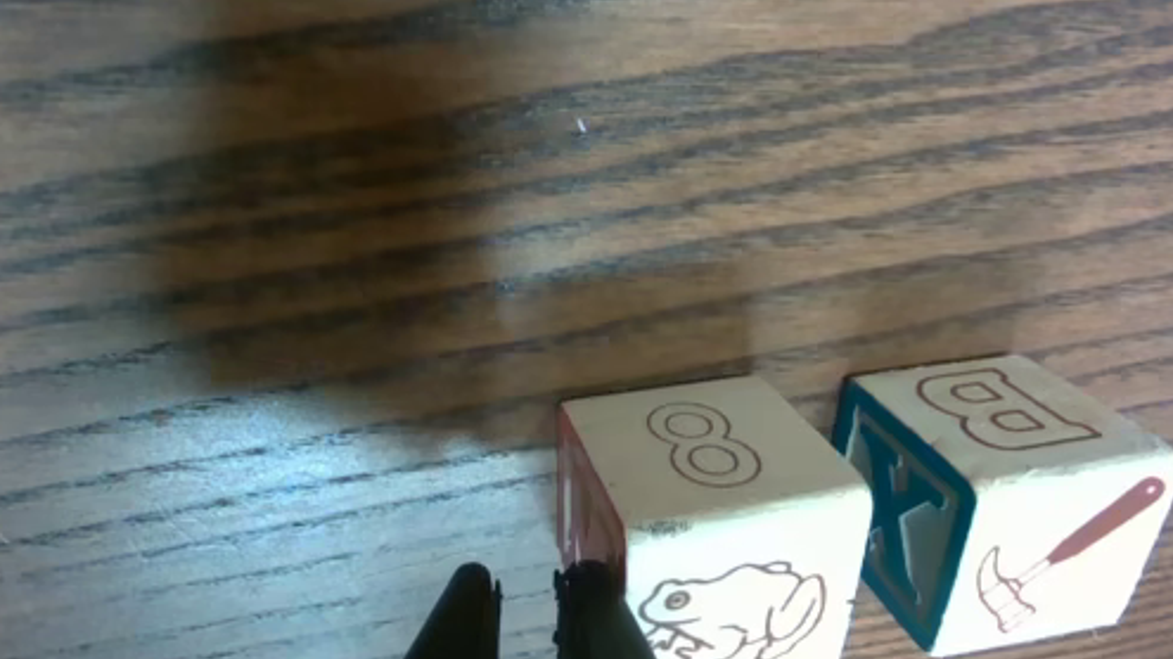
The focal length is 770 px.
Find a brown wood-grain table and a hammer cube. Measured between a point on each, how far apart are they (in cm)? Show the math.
Brown wood-grain table: pixel (112, 378), depth ≈ 9.6 cm
Hammer cube: pixel (1010, 506), depth ≈ 9.4 cm
Difference in the image plane ≈ 11.2 cm
Depth difference = 9.6 − 9.4 = 0.2 cm
Distance = √(difference in the image plane² + depth difference²) = √(11.2² + 0.2²) = 11.2 cm
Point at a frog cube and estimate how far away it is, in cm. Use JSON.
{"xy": [719, 525], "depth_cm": 8.5}
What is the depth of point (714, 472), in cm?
9.2
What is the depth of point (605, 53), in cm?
9.0
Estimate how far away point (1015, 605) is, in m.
0.102
